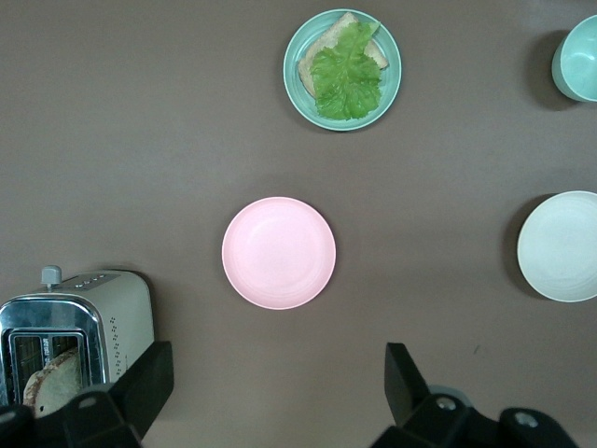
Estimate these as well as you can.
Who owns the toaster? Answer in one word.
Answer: Unknown
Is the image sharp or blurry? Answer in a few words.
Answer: Mostly sharp and clear
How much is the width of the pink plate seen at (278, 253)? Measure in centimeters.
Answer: 20.3
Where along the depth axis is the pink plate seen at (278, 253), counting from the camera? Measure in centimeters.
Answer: 65.6
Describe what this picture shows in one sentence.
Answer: A view from above of a grey-brown surface with a toaster holding bread, a pink plate, a white round dish, a turquoise cup, and a turquoise plate with bread and a green leaf, with black gripper parts at the bottom edge.
